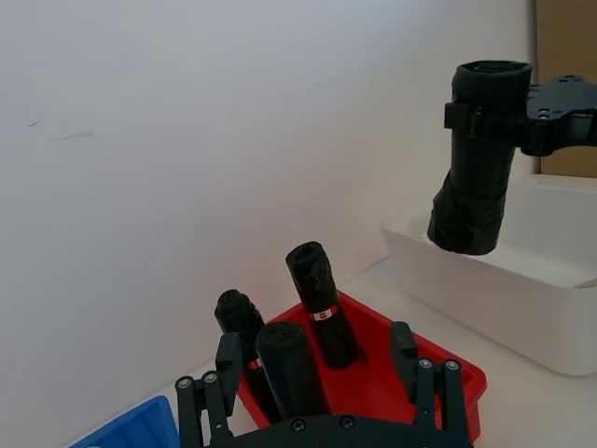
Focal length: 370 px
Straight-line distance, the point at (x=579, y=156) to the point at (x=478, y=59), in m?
Around 0.30 m

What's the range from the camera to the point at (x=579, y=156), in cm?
Around 75 cm

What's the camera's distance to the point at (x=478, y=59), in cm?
Around 70 cm

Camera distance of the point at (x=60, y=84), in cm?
Around 40 cm

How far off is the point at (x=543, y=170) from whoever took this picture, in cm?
Around 82 cm

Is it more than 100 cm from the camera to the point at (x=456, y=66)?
No

